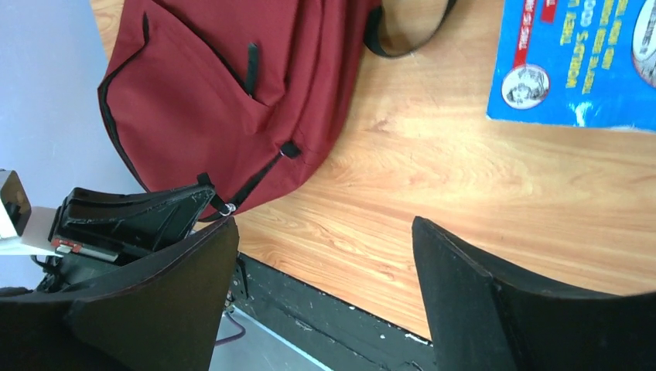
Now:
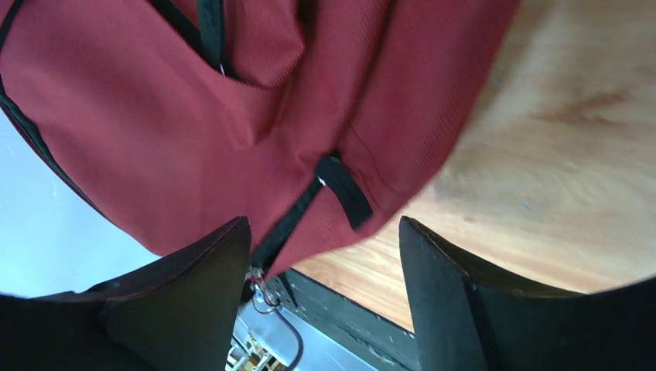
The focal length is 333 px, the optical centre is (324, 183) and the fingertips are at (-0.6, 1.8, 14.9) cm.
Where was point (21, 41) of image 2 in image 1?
[126, 76]
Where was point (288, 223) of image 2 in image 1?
[258, 177]
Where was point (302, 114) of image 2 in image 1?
[279, 121]
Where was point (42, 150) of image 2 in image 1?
[114, 136]
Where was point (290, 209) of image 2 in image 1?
[262, 169]
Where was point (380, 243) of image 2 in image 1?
[310, 214]
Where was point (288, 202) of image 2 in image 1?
[262, 165]
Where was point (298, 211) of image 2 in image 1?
[266, 170]
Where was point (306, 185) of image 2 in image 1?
[274, 157]
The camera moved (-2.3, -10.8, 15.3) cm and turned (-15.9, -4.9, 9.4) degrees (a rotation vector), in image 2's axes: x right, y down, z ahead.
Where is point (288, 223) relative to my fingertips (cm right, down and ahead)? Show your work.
Match in image 1: (258, 177)
Lens distortion: small
With the camera's turn undone = (258, 177) rotated by (15.9, 4.9, -9.4) degrees = (277, 92)
Disparity in y = 92 - 223 = -131 px
Pixels from centre = 92 - 183 = -91 px
Depth = (focal length * move down - pixels from centre * move ahead) / disparity = (333 * (-10.8) - (-91) * 15.3) / (-131) = (-3596.4 - (-1392.3)) / (-131) = -2204.1 / (-131) = 16.8 cm
Right of the camera = (x - centre x) * depth / focal length = (288 - 324) * 16.8 / 333 = -1.8 cm
Down from the camera = (y - centre y) * depth / focal length = (223 - 183) * 16.8 / 333 = 2.0 cm
From the fingertips = (right, down, depth) - fingertips = (-1.8, 2.0, 16.8) - (-0.6, 1.8, 14.9) = (-1.2, 0.2, 1.9) cm
If I closed now, would that point be between the fingertips? maybe
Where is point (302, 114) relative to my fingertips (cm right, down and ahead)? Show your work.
Match in image 1: (279, 121)
Lens distortion: small
With the camera's turn undone = (279, 121) rotated by (15.9, 4.9, -9.4) degrees = (287, 26)
Disparity in y = 26 - 114 = -88 px
Pixels from centre = 26 - 183 = -157 px
Depth = (focal length * move down - pixels from centre * move ahead) / disparity = (333 * (-10.8) - (-157) * 15.3) / (-88) = (-3596.4 - (-2402.1)) / (-88) = -1194.3 / (-88) = 13.6 cm
Right of the camera = (x - centre x) * depth / focal length = (302 - 324) * 13.6 / 333 = -0.9 cm
Down from the camera = (y - centre y) * depth / focal length = (114 - 183) * 13.6 / 333 = -2.8 cm
From the fingertips = (right, down, depth) - fingertips = (-0.9, -2.8, 13.6) - (-0.6, 1.8, 14.9) = (-0.3, -4.6, -1.3) cm
If I closed now, would that point be between the fingertips? no
